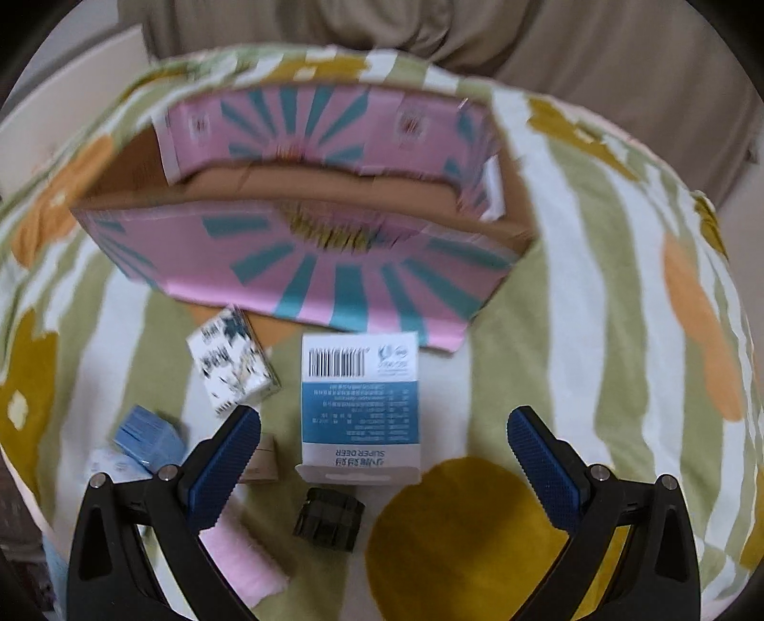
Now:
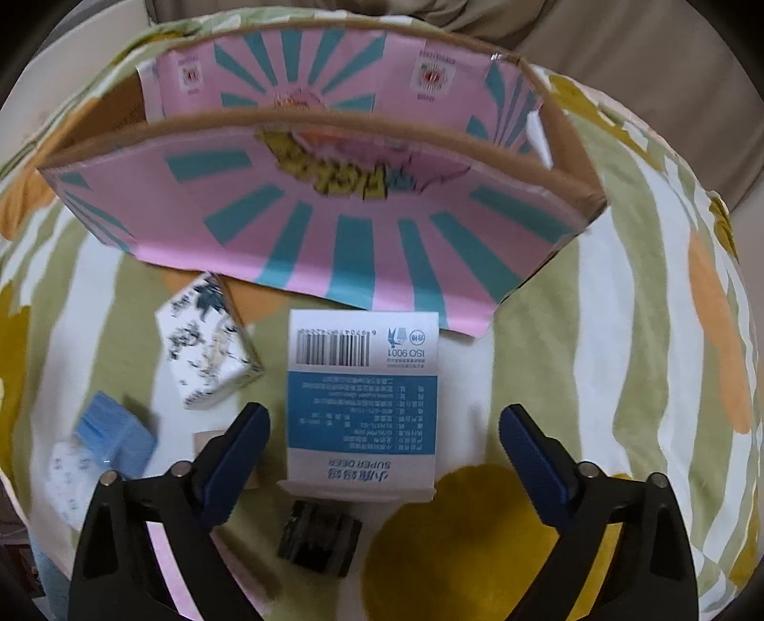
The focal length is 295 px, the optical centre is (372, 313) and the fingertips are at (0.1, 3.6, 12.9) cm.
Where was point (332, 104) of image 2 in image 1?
[327, 154]
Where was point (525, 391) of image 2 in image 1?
[503, 395]
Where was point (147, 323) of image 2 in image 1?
[178, 348]
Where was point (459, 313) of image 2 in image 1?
[436, 332]
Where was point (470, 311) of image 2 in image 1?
[445, 330]
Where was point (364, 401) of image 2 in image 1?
[361, 403]
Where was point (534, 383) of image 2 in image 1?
[510, 388]
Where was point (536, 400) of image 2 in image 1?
[512, 402]
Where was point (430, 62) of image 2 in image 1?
[409, 113]
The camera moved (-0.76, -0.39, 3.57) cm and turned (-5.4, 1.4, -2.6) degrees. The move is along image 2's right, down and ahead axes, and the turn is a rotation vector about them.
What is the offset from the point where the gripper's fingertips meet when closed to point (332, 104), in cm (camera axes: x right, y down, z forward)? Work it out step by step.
Match in image 1: (327, 154)
Lens distortion: too large to triangulate
Depth ~ 19.7 cm
Right of the camera ~ -3.3 cm
Down from the camera ~ -17.2 cm
From the fingertips = (right, down, depth) - fingertips = (-3.3, -17.2, 19.7) - (0.1, 3.6, 12.9) = (-3.4, -20.8, 6.8) cm
Would closing now pinch that exact spot? no
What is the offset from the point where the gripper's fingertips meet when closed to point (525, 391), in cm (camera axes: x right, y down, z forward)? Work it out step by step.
Match in image 1: (503, 395)
Lens distortion: too large to triangulate
Depth ~ 14.2 cm
Right of the camera ~ 8.4 cm
Down from the camera ~ 4.3 cm
From the fingertips = (right, down, depth) - fingertips = (8.4, 4.3, 14.2) - (0.1, 3.6, 12.9) = (8.3, 0.7, 1.3) cm
Would closing now pinch that exact spot? no
